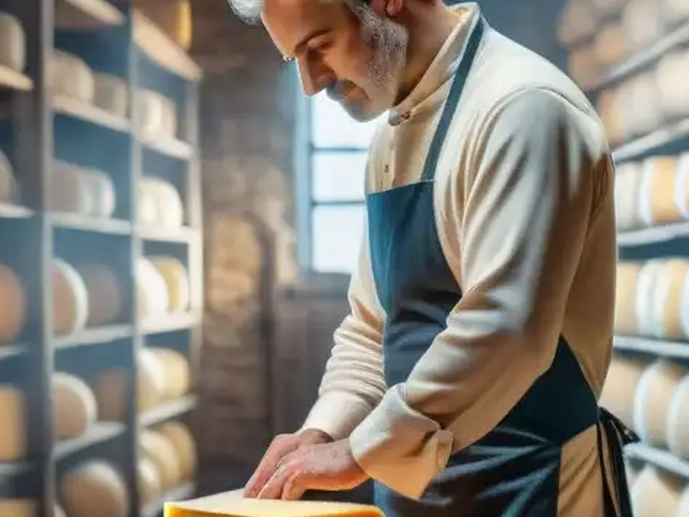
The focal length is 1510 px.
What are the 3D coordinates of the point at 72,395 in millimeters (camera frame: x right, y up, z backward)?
(-841, -422, -4701)

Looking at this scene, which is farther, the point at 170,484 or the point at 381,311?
the point at 170,484

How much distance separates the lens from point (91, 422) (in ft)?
16.3

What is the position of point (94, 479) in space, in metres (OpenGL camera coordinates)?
(-0.82, -0.73, -4.99)

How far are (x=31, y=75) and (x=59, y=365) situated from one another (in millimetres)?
1345

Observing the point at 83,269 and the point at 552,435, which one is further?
the point at 83,269

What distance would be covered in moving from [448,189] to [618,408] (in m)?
3.10

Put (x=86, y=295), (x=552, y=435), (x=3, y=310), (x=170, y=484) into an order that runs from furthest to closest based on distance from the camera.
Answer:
1. (x=170, y=484)
2. (x=86, y=295)
3. (x=3, y=310)
4. (x=552, y=435)

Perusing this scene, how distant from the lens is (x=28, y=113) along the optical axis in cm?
431

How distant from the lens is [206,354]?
6.71 metres

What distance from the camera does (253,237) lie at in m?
6.70

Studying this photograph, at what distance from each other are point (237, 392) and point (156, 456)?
3.07 ft

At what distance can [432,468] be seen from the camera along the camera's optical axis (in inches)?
71.1

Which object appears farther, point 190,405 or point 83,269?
point 190,405

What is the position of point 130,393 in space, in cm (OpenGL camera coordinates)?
(-76, -48, -538)

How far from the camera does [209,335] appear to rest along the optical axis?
22.0 ft

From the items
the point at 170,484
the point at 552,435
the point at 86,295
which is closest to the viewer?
the point at 552,435

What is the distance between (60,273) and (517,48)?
9.15 feet

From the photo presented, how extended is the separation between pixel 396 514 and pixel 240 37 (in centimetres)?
498

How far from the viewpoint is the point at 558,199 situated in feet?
6.02

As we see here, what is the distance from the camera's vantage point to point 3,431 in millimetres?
4208

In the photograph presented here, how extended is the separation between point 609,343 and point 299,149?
15.8 ft

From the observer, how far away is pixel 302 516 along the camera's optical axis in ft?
5.52
